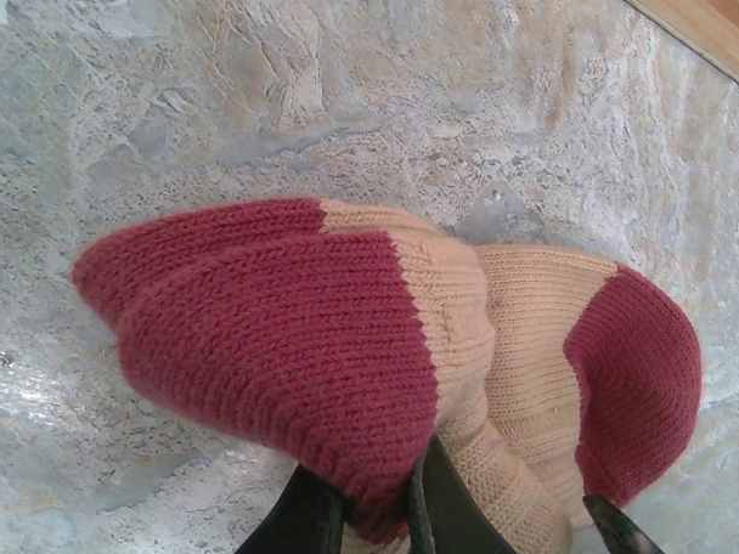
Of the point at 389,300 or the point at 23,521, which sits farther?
the point at 23,521

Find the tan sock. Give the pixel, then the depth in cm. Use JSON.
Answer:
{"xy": [515, 332], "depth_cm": 13.0}

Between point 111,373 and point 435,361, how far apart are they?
0.252 feet

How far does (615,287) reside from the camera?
0.141m

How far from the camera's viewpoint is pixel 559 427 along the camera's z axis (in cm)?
13.7

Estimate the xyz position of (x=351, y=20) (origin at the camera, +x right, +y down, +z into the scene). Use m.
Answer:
(-0.004, -0.063, 0.117)

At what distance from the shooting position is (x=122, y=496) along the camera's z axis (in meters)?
0.113

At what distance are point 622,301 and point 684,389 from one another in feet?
0.097

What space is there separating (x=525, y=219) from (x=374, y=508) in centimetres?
9.7

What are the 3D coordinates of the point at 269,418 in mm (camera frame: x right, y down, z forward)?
(-15, 21, 72)

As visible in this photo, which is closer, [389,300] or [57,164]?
[389,300]

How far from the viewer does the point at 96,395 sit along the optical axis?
109mm

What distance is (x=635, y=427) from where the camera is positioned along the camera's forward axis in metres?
0.138

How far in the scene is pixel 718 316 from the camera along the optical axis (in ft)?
0.566

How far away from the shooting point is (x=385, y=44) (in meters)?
0.120

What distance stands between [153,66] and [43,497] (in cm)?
10.1

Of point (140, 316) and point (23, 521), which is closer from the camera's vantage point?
point (140, 316)

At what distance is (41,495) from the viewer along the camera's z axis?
0.107 metres
